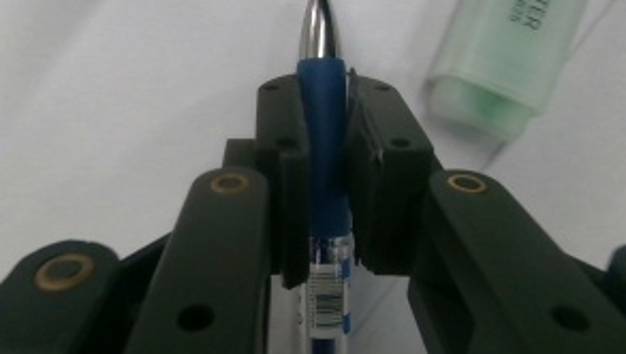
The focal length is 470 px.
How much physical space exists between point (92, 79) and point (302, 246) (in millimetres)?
67

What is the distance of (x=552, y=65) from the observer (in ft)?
0.32

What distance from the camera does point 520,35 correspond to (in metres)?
0.10

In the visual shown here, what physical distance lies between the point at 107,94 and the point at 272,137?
0.166 ft

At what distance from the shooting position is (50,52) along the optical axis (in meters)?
0.11

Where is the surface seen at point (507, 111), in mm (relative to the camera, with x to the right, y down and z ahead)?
(40, -14, 98)

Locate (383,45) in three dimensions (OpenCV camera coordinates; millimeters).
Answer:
(17, -31, 110)

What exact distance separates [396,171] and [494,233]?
19 mm

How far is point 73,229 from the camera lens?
4.27 inches

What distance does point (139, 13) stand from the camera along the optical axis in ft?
0.35

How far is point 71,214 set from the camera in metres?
0.11

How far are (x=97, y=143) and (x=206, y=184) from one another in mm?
48

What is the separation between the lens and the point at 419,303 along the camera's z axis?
0.08m

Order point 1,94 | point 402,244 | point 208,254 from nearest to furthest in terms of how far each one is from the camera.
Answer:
point 208,254, point 402,244, point 1,94

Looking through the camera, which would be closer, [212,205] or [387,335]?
[212,205]

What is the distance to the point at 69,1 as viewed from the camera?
0.349 feet

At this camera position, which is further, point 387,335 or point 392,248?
point 387,335

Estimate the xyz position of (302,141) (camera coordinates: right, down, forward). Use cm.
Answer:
(-0.2, -0.6, 8.1)

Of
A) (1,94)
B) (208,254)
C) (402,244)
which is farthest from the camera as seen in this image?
(1,94)

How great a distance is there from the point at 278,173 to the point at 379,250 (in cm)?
2.4

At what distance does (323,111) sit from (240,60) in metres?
0.03

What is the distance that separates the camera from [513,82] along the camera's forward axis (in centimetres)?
9.7

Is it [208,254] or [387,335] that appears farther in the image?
[387,335]
